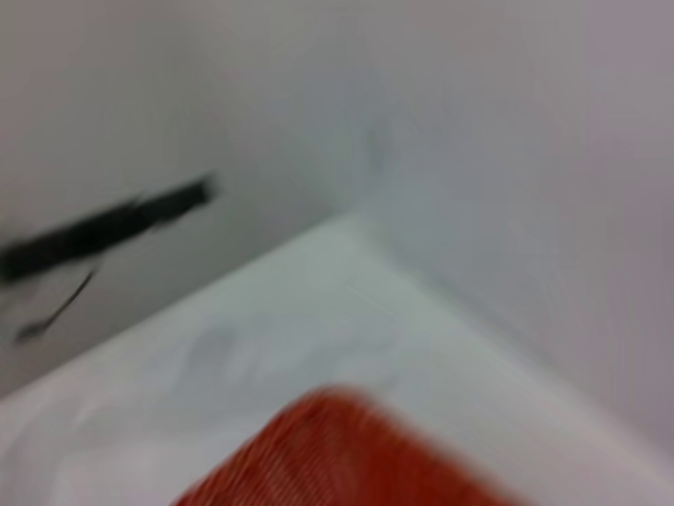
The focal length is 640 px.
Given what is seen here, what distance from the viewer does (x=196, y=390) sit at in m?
0.566

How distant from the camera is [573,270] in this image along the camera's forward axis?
438 millimetres

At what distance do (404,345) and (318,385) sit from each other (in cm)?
8.3

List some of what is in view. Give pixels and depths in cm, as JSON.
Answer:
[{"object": "basket", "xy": [347, 454], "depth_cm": 41.7}]

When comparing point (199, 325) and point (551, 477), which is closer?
point (551, 477)

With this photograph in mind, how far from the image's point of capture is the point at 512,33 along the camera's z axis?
38.3 cm

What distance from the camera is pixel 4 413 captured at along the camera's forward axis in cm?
60.7

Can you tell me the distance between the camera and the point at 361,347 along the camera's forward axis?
1.858ft

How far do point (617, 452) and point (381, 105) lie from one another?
319 millimetres

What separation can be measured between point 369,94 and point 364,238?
0.602 ft

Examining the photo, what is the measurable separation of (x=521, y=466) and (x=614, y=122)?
24.3 cm

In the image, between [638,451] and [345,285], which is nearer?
[638,451]

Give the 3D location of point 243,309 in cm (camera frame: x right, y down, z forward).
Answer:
(-10.1, 5.5, 64.3)

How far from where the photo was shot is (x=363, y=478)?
0.412m

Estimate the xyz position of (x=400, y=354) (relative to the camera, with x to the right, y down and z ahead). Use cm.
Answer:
(4.9, 8.7, 55.2)

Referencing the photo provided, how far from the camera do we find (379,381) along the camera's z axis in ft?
1.750

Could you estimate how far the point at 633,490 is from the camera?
0.424 metres

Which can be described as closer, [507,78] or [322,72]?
[507,78]
